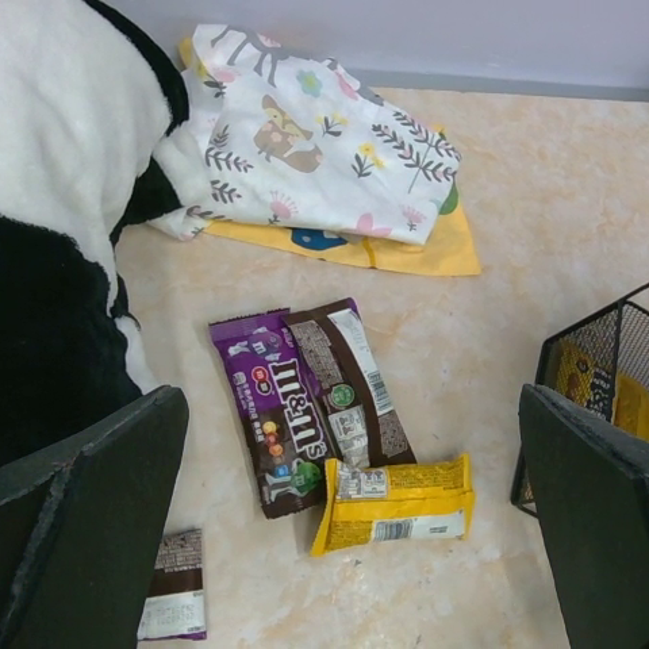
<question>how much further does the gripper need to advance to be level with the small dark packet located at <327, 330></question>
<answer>Only counting the approach direction, the small dark packet located at <327, 330> is forward of the fingertip plane by 19.4 cm.</answer>
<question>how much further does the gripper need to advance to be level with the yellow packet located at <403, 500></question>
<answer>Only counting the approach direction, the yellow packet located at <403, 500> is forward of the fingertip plane by 8.4 cm.</answer>
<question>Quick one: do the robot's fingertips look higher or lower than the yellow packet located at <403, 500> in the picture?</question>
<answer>In the picture, the robot's fingertips appear higher than the yellow packet located at <403, 500>.</answer>
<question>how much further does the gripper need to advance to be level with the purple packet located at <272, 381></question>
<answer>Only counting the approach direction, the purple packet located at <272, 381> is forward of the fingertip plane by 15.0 cm.</answer>
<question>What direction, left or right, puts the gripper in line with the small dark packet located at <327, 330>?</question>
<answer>Compared with the jaws, the small dark packet located at <327, 330> is off to the left.</answer>
